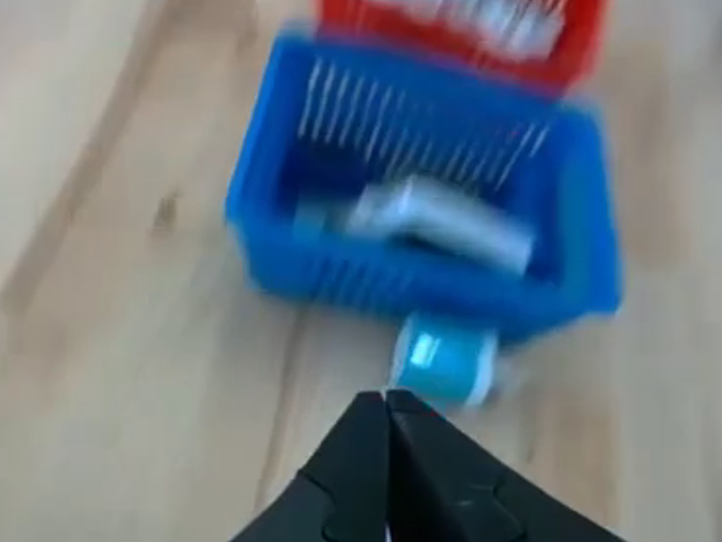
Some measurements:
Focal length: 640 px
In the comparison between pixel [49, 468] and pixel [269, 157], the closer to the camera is pixel [49, 468].
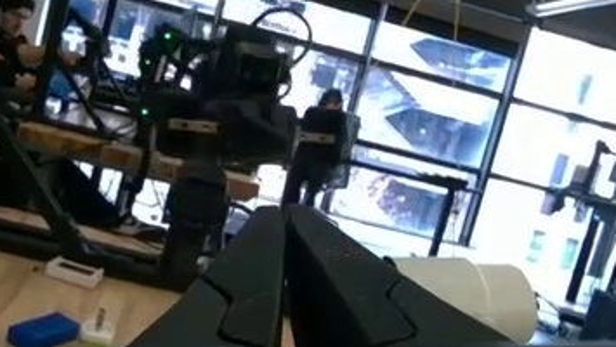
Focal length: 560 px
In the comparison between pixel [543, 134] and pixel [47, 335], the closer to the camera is pixel [47, 335].
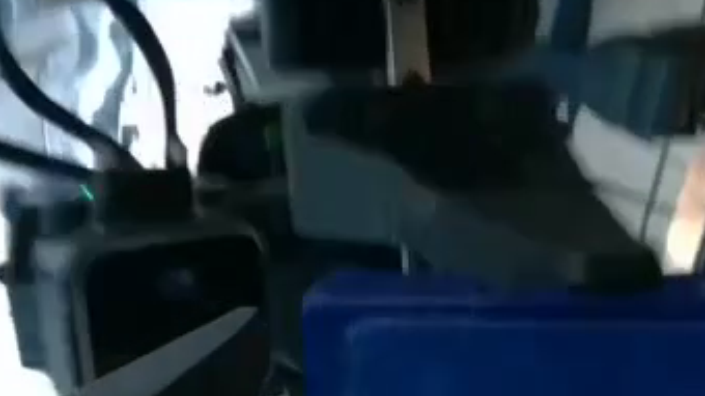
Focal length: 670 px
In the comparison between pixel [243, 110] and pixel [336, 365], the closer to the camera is pixel [336, 365].
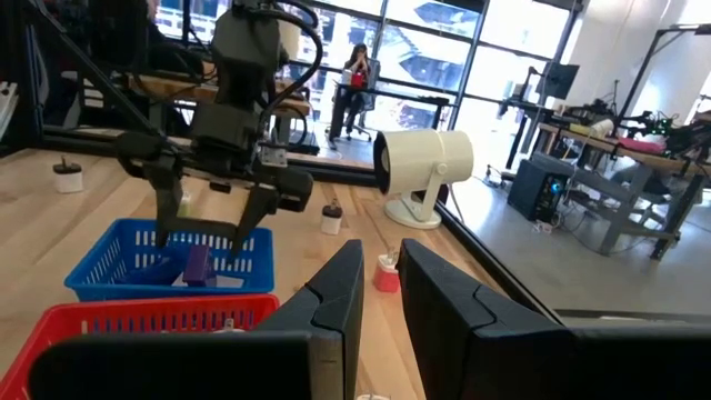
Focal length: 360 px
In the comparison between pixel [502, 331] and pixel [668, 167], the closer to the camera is pixel [502, 331].
